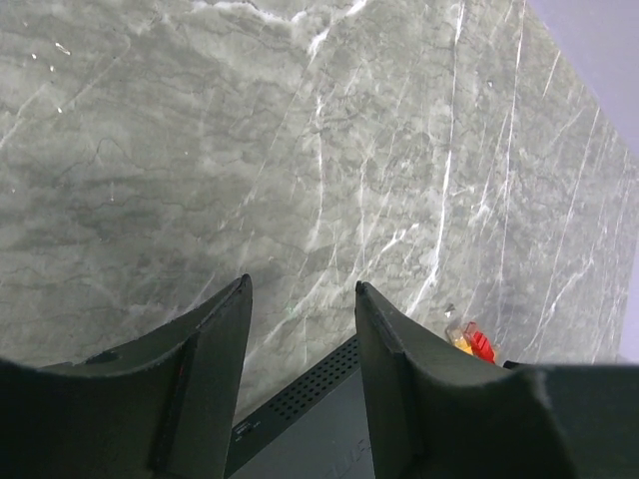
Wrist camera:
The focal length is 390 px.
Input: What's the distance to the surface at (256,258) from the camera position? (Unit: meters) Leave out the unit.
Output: 0.198
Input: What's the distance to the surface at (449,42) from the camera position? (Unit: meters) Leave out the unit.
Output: 0.284
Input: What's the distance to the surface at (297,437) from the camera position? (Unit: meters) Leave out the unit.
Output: 0.193
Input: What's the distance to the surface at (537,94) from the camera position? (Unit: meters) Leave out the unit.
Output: 0.385
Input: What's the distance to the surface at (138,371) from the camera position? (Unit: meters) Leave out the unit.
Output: 0.063
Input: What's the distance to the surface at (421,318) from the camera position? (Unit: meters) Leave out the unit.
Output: 0.295
